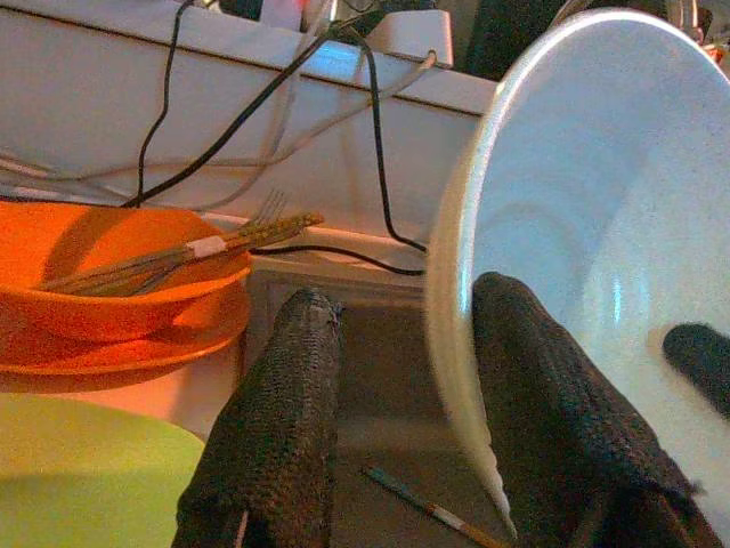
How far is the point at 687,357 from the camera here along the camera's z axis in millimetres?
154

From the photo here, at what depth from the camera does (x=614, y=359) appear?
0.527 feet

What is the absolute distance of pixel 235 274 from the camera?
0.306m

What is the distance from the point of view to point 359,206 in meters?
0.526

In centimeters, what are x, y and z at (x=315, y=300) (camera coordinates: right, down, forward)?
(-1.0, 0.4, 9.1)

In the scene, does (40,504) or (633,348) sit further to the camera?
(40,504)

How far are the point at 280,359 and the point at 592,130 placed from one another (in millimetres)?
125

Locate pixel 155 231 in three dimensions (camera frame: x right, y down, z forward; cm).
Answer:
(-18.0, -4.2, 38.6)

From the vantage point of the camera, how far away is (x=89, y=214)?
0.369 metres

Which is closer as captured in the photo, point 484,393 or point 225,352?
point 484,393

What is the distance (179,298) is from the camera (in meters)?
0.274

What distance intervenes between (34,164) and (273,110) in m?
0.232

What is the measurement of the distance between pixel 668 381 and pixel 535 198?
7.8 cm

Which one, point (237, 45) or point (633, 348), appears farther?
point (237, 45)

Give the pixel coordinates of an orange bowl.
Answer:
(120, 316)

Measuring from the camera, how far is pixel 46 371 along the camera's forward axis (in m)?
0.256

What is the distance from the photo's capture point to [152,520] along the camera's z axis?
19.6 centimetres

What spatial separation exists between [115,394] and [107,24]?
32.6 centimetres
